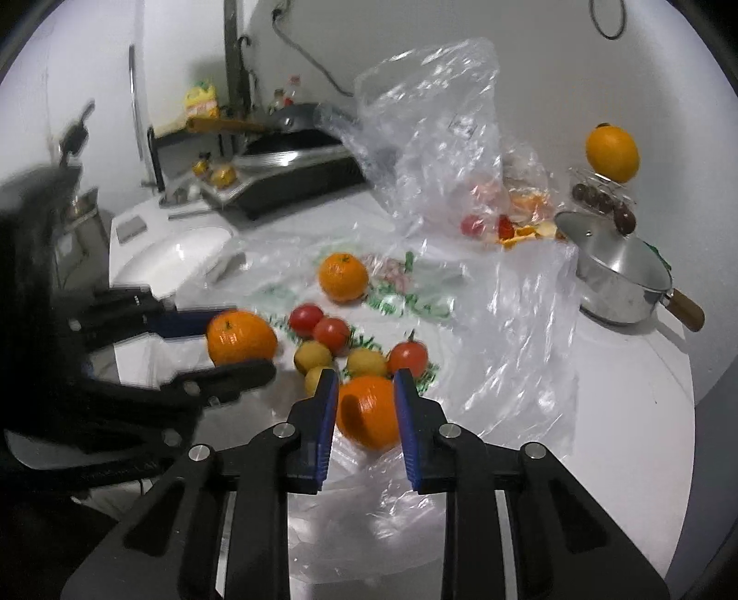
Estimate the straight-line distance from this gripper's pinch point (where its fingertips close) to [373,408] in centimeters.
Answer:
1.8

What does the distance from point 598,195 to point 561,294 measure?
36.0cm

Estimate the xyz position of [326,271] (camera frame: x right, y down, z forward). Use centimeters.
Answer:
(-3.3, -2.7, 24.5)

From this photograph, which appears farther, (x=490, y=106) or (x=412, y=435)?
(x=490, y=106)

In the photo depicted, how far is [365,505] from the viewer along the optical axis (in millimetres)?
128

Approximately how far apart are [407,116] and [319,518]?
15.83 inches

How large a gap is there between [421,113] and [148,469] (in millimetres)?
401

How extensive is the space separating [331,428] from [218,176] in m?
0.409

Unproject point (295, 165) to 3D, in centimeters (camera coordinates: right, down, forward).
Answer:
(-10.5, -21.0, 39.2)

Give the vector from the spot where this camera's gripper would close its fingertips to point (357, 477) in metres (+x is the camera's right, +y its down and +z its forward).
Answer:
(-0.005, 0.064, 0.012)

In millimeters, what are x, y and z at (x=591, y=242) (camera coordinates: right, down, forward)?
(235, -62, 220)

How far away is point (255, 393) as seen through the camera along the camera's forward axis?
0.611 ft

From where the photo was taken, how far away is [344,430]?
140 mm

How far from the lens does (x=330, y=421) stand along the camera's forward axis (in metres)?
0.095

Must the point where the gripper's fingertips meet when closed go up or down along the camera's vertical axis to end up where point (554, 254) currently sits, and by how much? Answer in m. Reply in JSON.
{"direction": "up", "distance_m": 0.064}

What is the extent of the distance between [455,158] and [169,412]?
0.363 meters

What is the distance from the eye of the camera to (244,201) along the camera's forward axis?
1.250 ft

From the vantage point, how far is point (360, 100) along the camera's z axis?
0.304m

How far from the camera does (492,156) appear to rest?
0.288m

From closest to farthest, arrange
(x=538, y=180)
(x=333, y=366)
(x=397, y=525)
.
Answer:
(x=397, y=525) → (x=333, y=366) → (x=538, y=180)

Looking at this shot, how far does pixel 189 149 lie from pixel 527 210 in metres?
1.387

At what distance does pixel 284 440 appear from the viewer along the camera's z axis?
7.4 centimetres

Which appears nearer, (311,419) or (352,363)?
(311,419)

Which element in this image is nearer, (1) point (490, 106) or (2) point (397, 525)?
(2) point (397, 525)

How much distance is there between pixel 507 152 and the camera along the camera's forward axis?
33.3 centimetres

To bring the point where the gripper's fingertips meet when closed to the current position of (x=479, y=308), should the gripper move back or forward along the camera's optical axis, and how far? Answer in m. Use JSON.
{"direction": "forward", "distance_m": 0.053}

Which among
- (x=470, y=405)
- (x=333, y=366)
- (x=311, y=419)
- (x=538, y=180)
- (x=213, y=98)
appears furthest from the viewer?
(x=213, y=98)
